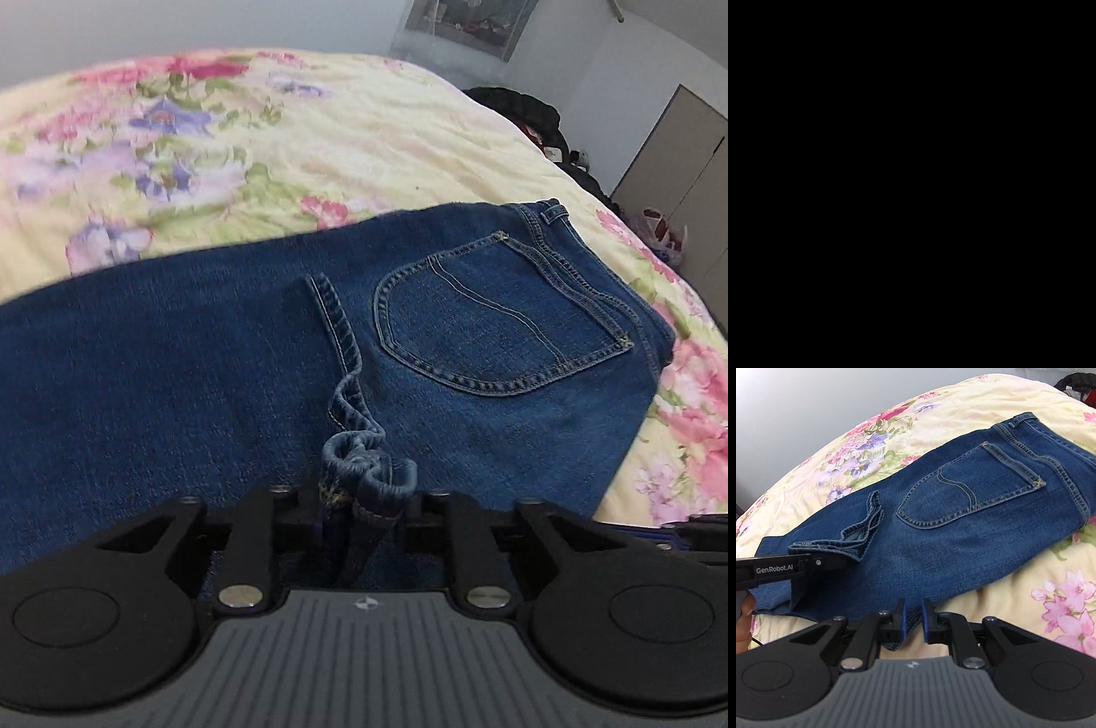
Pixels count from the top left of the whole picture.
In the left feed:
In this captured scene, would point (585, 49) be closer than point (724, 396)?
No

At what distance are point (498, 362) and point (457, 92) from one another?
25.39 inches

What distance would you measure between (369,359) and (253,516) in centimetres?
15.3

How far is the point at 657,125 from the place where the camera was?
193.7 centimetres

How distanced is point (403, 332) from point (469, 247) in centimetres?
11.3

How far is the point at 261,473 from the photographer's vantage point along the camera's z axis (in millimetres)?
172

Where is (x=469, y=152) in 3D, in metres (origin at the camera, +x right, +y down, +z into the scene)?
(0.132, -0.267, 0.474)

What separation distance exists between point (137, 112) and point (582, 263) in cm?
47.9

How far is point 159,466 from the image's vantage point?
16.7 centimetres

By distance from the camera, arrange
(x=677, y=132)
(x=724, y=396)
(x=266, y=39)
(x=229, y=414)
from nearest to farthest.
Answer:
(x=229, y=414) < (x=724, y=396) < (x=266, y=39) < (x=677, y=132)

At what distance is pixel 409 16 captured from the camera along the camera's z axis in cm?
152.7

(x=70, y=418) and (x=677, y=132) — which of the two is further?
(x=677, y=132)

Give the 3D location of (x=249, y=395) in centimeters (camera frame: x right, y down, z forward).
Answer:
(-5.5, 1.5, 19.9)

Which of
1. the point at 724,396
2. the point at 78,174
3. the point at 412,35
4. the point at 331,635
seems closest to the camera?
the point at 331,635

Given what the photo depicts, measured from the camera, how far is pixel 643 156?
6.952ft

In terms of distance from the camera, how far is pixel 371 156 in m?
0.40

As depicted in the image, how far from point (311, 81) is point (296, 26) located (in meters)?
1.35

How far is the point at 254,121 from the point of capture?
1.279 ft

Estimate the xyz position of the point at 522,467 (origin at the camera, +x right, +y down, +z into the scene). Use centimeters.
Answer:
(8.4, 5.5, 20.8)

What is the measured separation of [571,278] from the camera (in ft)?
1.04

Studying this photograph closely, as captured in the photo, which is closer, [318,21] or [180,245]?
[180,245]

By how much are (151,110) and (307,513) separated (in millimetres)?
470

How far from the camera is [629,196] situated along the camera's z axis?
2.31 meters
